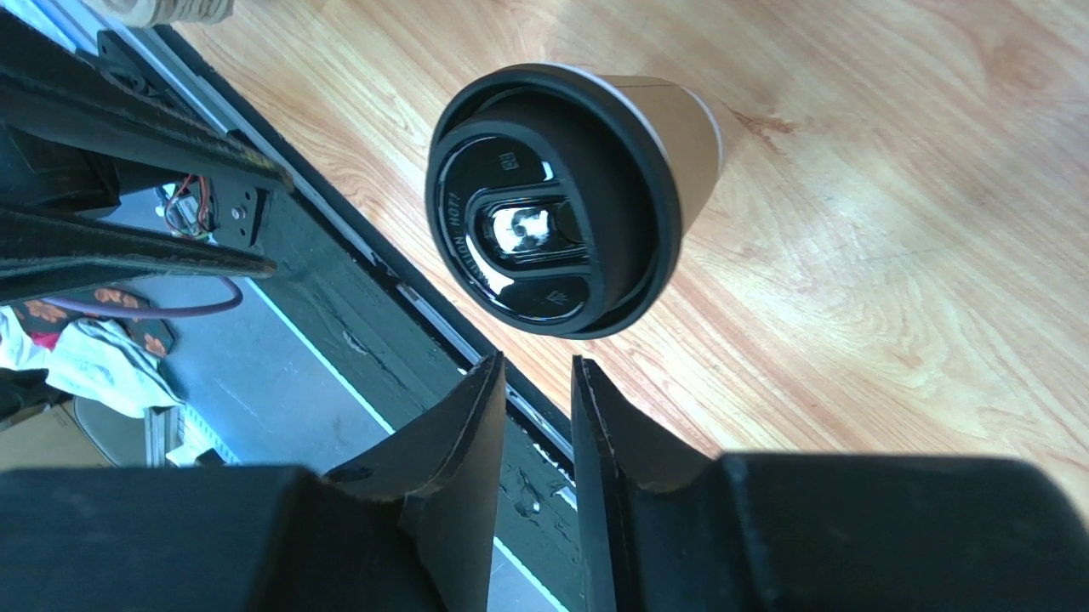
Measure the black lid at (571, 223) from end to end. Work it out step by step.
Real size ≈ 8.4 cm
Edge pixels: (452, 104), (651, 302)
Apparent size = sqrt((651 - 452)^2 + (302 - 104)^2) = 281 px
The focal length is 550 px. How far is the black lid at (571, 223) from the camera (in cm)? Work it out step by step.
Distance from the camera = focal length * real size / apparent size = 550 * 8.4 / 281 = 16.4 cm
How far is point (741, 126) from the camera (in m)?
0.218
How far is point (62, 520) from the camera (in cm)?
3.2
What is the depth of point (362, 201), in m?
0.365
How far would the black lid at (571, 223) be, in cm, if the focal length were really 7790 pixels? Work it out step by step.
Distance from the camera = focal length * real size / apparent size = 7790 * 8.4 / 281 = 232.9 cm
